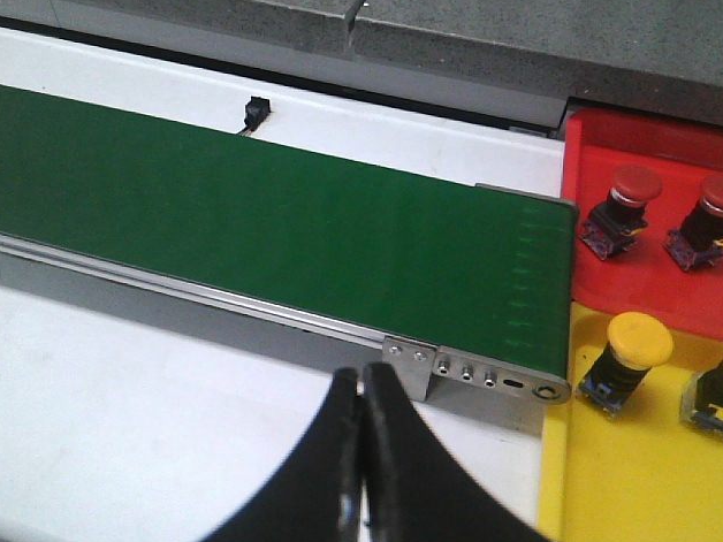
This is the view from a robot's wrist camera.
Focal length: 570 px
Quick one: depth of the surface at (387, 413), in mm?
Close to 92mm.
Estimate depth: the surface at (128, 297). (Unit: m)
Depth: 0.446m.
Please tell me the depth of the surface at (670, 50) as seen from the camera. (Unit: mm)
I'd estimate 521mm.
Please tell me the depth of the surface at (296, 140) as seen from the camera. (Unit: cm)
The camera is 57.0cm from the surface at (296, 140).
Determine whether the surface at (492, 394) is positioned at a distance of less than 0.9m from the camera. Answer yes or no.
Yes.
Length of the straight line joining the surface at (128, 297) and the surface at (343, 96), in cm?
Roughly 32.1cm.
